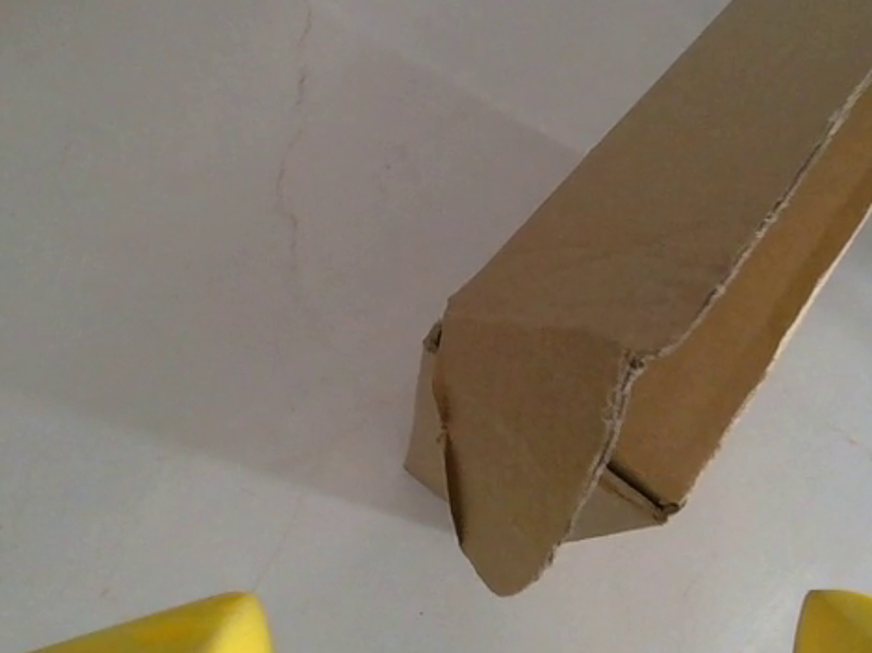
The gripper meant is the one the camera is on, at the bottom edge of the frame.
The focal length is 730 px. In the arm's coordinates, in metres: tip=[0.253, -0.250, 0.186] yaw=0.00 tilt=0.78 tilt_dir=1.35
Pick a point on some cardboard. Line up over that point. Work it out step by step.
Cardboard: pixel (590, 368)
Where the gripper would land: (429, 607)
Error right in the picture: about 0.004 m
Error up in the picture: about 0.030 m
Picture right, in the arm's axes = (cos(yaw), sin(yaw)) = (cos(0.00), sin(0.00)) = (1.000, 0.000)
Picture up, in the arm's axes = (-sin(yaw), cos(yaw)) = (0.000, 1.000)
Move = error right * picture right + error up * picture up = 0.004 * (1.000, 0.000) + 0.030 * (0.000, 1.000) = (0.004, 0.030) m
Goal = tip + move = (0.253, -0.250) + (0.004, 0.030) = (0.257, -0.220) m
Distance to move = sqrt(0.004^2 + 0.030^2) = 0.030 m
Already lined up (within 0.02 m)? 0.030 >= 0.02, so no
